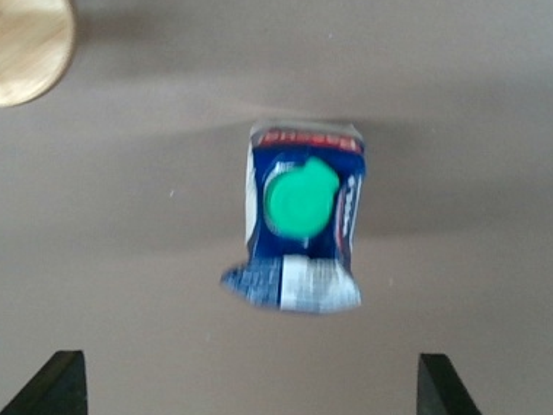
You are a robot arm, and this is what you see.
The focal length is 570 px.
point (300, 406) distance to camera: 493 mm
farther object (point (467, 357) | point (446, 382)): Point (467, 357)
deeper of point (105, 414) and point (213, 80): Point (105, 414)
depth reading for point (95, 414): 500 mm
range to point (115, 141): 444 mm
